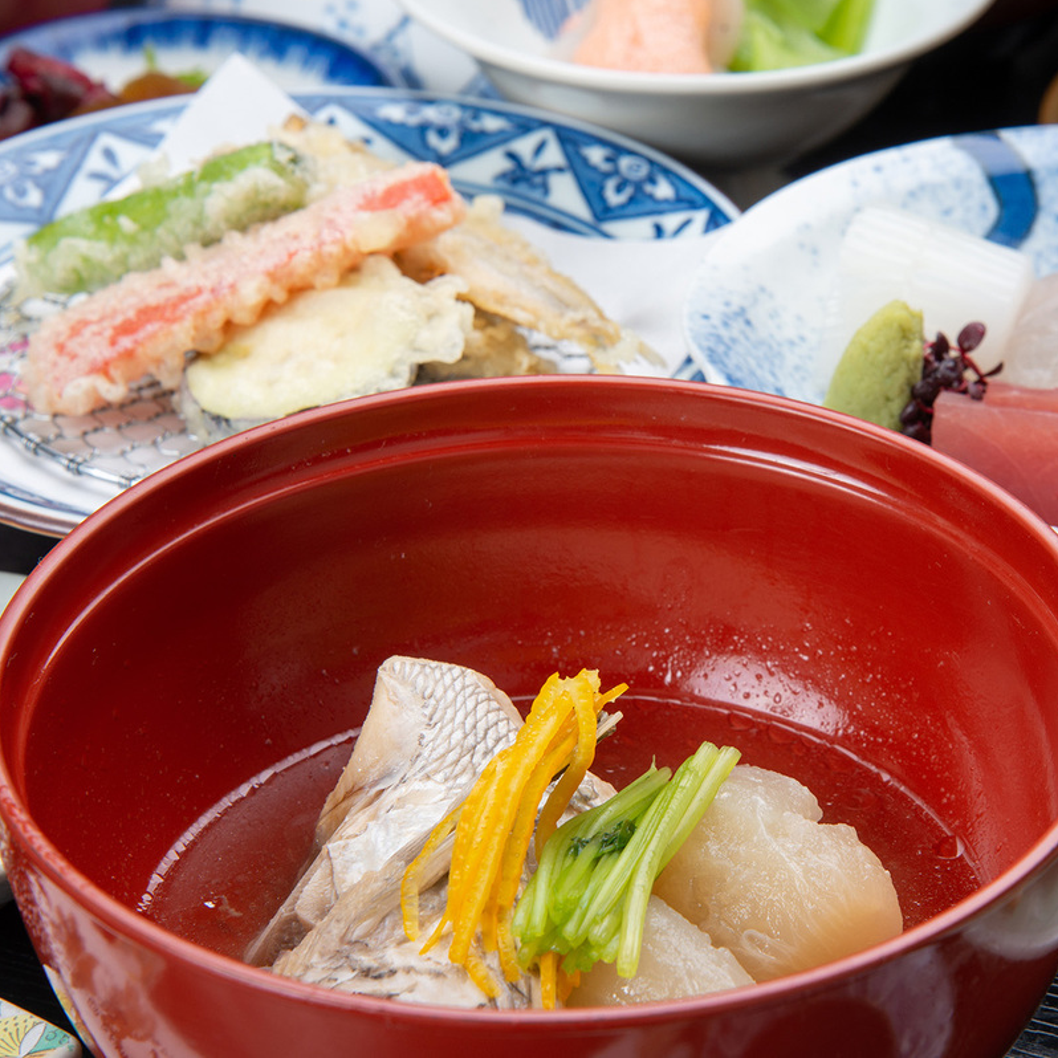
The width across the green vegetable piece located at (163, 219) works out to 0.6 inches.
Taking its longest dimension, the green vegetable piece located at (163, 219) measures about 2.6 inches.
